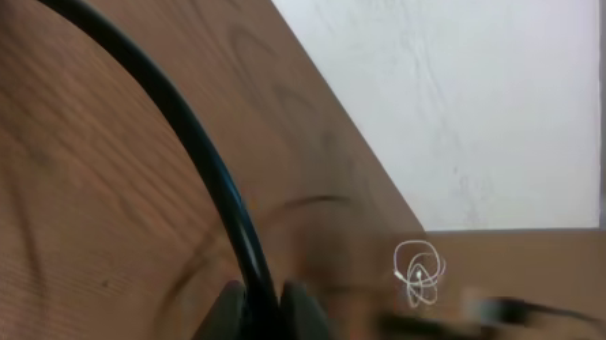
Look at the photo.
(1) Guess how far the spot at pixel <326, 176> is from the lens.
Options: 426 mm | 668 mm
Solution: 668 mm
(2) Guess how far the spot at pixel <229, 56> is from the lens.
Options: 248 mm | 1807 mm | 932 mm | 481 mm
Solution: 481 mm
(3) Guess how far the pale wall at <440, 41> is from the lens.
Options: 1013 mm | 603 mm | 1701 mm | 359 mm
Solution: 603 mm
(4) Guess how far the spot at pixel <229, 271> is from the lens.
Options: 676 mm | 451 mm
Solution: 451 mm
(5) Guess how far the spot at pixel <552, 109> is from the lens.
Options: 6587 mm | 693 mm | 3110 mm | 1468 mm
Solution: 693 mm
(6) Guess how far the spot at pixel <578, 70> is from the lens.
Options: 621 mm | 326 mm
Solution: 621 mm
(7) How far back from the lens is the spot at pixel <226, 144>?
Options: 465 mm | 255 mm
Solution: 465 mm
